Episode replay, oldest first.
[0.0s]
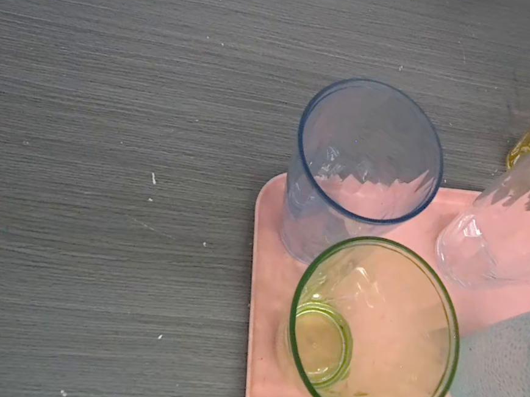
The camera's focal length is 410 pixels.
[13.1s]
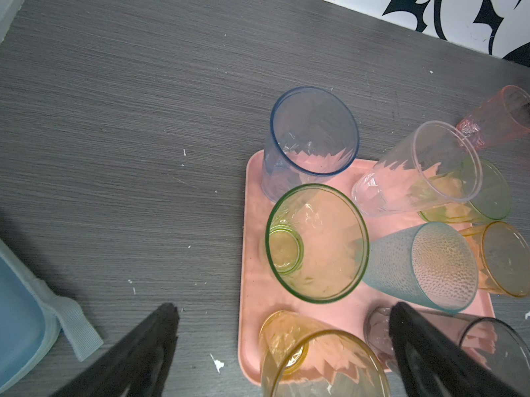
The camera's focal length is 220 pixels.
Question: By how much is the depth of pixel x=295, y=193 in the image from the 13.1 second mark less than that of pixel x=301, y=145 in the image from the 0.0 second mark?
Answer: 0.038 m

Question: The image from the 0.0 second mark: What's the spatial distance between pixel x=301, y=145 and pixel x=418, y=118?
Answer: 0.074 m

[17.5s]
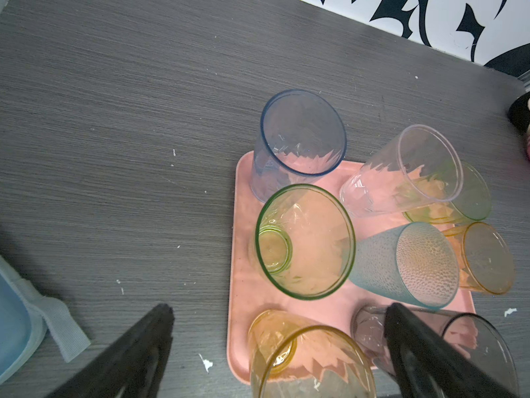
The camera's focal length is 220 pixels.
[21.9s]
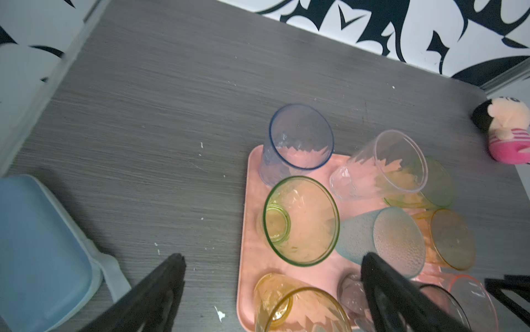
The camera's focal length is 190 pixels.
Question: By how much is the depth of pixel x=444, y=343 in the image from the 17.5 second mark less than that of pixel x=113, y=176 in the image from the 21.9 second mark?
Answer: 0.216 m

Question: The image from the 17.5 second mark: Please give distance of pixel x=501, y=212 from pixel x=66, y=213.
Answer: 0.726 m

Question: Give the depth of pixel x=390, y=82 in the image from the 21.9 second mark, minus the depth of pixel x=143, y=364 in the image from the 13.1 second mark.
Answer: 0.448 m

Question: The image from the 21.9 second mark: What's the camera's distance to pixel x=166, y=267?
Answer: 0.081 m

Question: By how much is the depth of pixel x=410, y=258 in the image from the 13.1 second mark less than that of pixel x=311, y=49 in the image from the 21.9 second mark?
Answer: 0.291 m

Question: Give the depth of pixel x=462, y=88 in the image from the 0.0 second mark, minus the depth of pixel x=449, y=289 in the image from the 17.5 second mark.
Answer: 0.214 m

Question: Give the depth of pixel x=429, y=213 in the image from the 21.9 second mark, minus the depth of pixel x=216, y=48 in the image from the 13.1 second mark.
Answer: -0.068 m

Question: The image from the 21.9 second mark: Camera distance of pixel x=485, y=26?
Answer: 0.509 m

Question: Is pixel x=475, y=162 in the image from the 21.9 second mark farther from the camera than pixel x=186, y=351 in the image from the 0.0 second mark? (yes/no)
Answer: yes

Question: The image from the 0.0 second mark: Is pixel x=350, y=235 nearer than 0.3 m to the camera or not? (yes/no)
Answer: yes

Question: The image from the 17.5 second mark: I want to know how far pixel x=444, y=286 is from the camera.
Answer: 0.216 m

